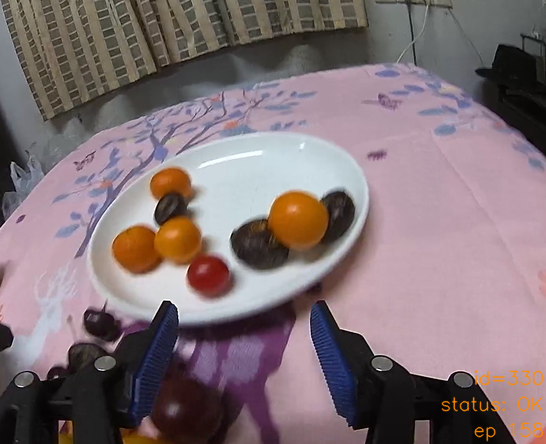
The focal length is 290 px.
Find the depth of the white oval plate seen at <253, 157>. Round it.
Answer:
34 centimeters
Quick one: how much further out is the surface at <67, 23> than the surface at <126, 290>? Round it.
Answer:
58 centimeters
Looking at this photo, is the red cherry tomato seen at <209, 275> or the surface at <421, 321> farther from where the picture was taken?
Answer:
the red cherry tomato seen at <209, 275>
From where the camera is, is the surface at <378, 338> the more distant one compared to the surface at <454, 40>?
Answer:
nope
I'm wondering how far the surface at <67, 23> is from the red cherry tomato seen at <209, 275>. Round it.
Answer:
134 centimeters
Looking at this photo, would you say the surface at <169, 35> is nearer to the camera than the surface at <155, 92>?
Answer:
yep
